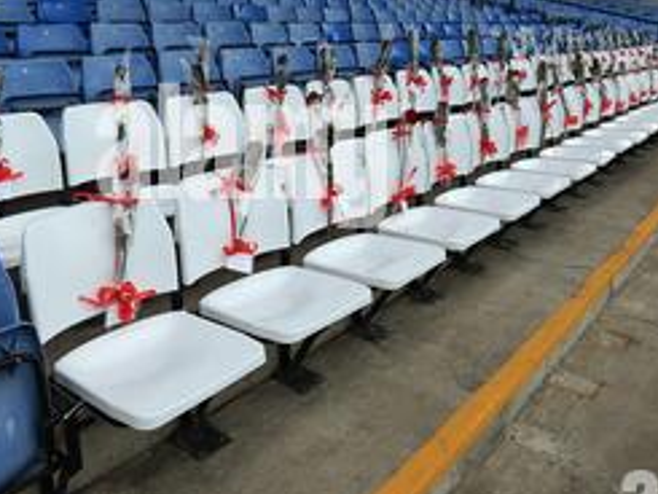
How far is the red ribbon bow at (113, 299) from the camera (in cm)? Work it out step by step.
Endpoints: (96, 287), (137, 317)
Actual size ≈ 16.8 cm
Size in the image = sqrt((137 - 96)^2 + (317 - 287)^2) = 51 px
Focal length ≈ 630 px
Depth = focal length * actual size / size in the image = 630 * 16.8 / 51 = 207.5 cm
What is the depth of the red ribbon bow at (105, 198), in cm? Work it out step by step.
Endpoints: (74, 200), (139, 201)
Actual size ≈ 22.1 cm
Size in the image = sqrt((139 - 74)^2 + (201 - 200)^2) = 65 px
Depth = focal length * actual size / size in the image = 630 * 22.1 / 65 = 214.2 cm
